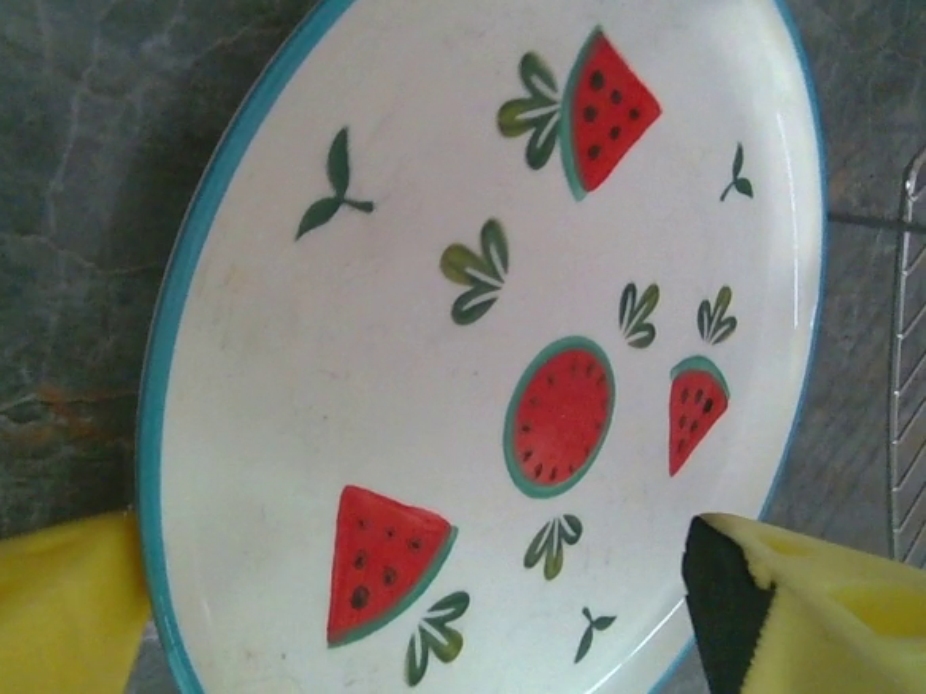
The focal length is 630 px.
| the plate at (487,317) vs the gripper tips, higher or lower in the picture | higher |
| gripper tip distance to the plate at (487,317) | 5 cm |
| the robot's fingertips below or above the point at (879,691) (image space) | above |
